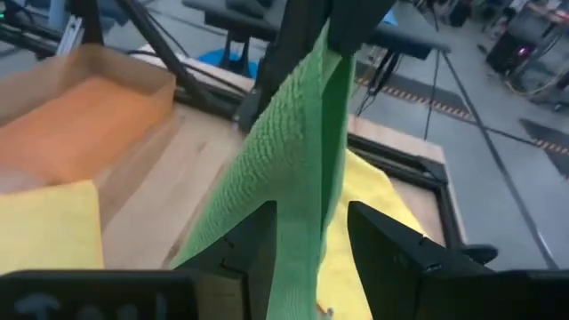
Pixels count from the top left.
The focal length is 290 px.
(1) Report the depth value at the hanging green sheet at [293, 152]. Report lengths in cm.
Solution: 9.8 cm.
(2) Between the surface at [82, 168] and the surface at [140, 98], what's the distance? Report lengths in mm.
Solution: 213 mm.
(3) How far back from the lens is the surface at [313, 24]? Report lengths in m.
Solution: 0.406 m.
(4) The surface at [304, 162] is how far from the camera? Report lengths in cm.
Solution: 9.8 cm.
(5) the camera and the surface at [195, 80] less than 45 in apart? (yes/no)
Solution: Yes.
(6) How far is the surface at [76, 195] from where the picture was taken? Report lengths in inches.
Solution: 14.9 in.
